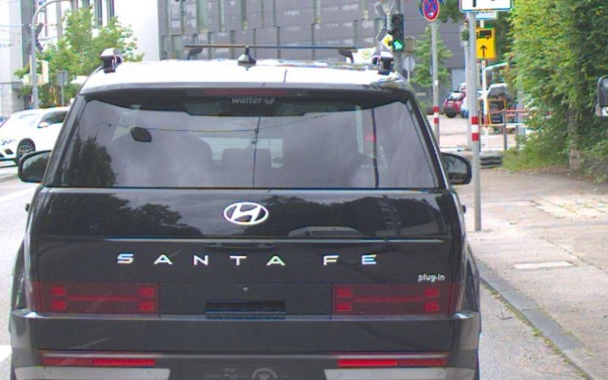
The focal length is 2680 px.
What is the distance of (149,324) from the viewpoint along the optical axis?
9.87 m

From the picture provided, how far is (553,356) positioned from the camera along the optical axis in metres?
16.5

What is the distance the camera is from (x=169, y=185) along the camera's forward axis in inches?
386

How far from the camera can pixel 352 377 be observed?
965 cm

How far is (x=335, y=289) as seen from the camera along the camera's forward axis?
991 centimetres

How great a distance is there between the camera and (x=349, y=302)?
980 cm

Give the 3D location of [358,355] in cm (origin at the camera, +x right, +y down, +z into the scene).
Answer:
(20, 60, 988)

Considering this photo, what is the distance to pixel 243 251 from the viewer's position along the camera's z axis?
9.86 meters

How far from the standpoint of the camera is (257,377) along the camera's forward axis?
986 centimetres

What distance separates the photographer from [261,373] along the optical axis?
389 inches
